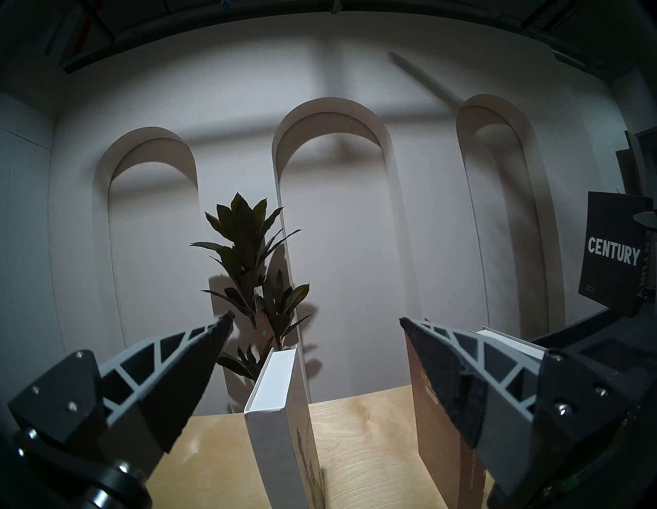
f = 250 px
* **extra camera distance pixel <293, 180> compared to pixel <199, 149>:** 0.23 m
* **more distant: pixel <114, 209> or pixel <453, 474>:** pixel <114, 209>
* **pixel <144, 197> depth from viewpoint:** 1.65 m
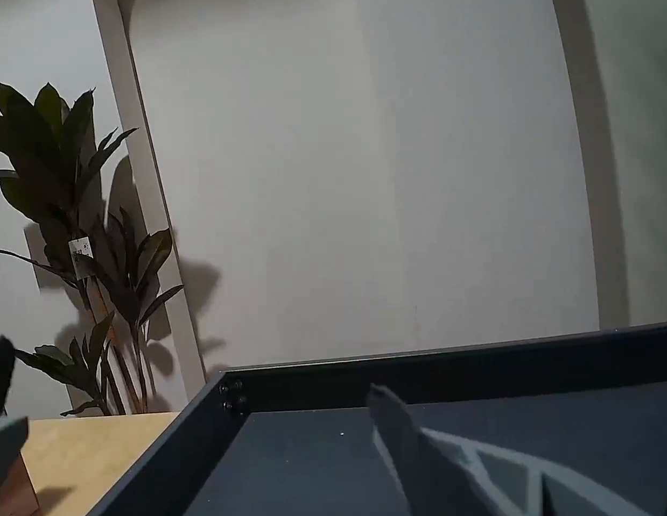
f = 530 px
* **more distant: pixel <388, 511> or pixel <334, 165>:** pixel <334, 165>
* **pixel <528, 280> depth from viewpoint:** 1.56 m
